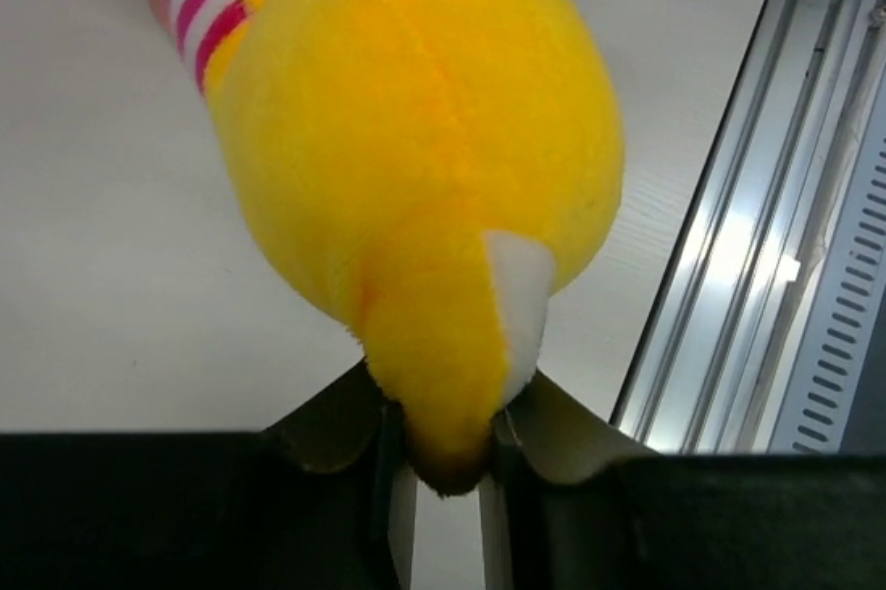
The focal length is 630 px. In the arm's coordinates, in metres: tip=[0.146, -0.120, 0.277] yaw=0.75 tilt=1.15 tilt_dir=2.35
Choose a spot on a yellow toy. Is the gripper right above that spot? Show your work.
Yellow toy: at (404, 81)
Spot straight below the gripper: (446, 328)
Offset right in the picture ≈ 0.000 m
Offset up in the picture ≈ 0.026 m
Picture right, in the arm's axes = (cos(yaw), sin(yaw)) = (cos(0.75), sin(0.75)) = (0.732, 0.682)
Picture up, in the arm's axes = (-sin(yaw), cos(yaw)) = (-0.682, 0.732)
Move = offset right × picture right + offset up × picture up = 0.000 × (0.732, 0.682) + 0.026 × (-0.682, 0.732) = (-0.018, 0.019) m
Target = tip + move = (0.146, -0.120) + (-0.018, 0.019) = (0.128, -0.101) m
Distance to move = √((-0.018)² + 0.019²) = 0.026 m
Lined up (within 0.02 m)? 0.026 ≥ 0.02, so no
